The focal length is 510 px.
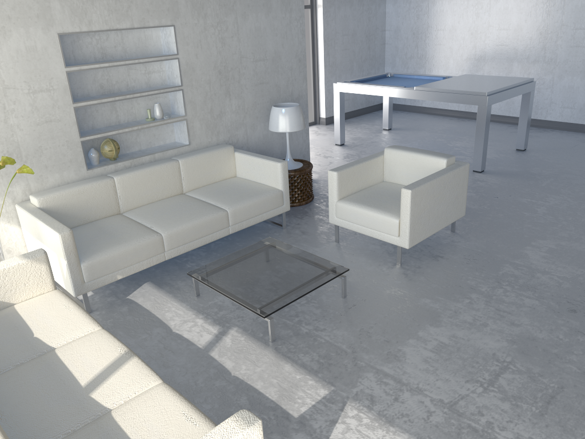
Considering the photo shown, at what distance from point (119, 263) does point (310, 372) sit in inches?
58.4

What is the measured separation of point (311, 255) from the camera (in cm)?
345

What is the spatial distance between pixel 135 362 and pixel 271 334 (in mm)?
872

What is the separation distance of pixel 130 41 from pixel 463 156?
397 centimetres

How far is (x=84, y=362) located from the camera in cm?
221

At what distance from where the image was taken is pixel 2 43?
129 inches

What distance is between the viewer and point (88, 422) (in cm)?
190

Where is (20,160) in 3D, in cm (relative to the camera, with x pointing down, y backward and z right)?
(-41, -352, -189)

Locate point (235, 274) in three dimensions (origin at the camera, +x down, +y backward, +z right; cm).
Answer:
(35, -327, -37)

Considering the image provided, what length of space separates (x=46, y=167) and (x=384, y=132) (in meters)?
4.96

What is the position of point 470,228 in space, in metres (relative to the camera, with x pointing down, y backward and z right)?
(0.08, -4.18, 1.47)

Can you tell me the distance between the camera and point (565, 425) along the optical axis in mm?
2232

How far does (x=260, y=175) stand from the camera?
14.3ft

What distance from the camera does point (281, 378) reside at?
2613mm

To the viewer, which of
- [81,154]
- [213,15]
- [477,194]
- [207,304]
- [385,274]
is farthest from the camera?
[477,194]

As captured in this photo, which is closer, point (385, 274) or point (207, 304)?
point (207, 304)

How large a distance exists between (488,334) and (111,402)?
202cm

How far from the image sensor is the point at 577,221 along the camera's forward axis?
4.20m

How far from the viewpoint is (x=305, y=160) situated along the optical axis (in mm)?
4996

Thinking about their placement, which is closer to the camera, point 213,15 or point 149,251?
point 149,251

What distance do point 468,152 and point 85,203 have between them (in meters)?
4.52

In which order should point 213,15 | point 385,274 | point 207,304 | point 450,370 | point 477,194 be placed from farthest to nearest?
point 477,194, point 213,15, point 385,274, point 207,304, point 450,370

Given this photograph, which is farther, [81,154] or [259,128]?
[259,128]
